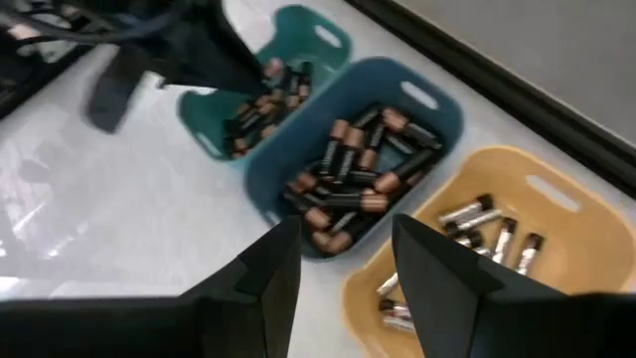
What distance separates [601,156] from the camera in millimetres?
229

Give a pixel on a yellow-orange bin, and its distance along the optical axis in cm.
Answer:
(587,248), 19.2 cm

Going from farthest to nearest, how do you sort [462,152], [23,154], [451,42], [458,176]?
1. [23,154]
2. [451,42]
3. [462,152]
4. [458,176]

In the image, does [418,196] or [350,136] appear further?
[350,136]

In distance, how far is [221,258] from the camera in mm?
289

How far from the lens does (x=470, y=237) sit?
9.17 inches

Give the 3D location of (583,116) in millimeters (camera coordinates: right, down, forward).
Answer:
(199, -45, 238)

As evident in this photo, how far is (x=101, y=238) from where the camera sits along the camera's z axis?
0.33 meters

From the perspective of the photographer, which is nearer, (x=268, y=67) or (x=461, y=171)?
(x=461, y=171)

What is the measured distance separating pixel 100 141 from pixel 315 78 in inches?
10.61

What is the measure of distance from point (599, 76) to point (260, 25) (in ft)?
1.12

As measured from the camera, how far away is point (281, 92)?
1.066ft

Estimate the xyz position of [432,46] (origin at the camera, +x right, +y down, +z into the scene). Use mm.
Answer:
(107, -121, 298)

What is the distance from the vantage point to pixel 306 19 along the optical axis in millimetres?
300

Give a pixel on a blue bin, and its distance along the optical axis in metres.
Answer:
(436, 113), 0.244 metres

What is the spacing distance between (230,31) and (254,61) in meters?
0.03

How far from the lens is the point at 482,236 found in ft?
0.76

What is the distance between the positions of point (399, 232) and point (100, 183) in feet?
1.23

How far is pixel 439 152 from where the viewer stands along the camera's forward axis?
247 mm
